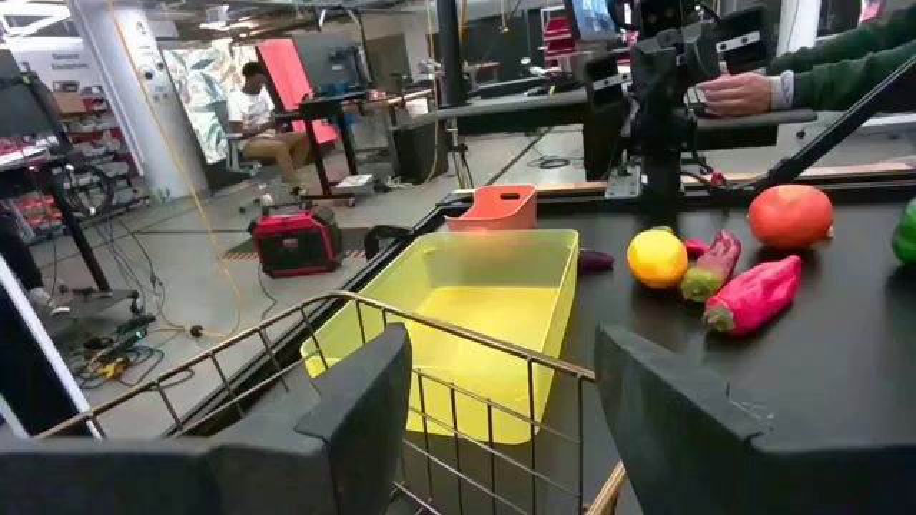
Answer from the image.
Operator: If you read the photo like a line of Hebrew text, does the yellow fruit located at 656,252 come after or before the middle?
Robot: Before
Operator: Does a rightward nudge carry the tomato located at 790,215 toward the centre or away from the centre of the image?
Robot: Away from the centre
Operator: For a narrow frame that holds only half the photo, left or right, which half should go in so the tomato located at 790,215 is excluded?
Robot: Left
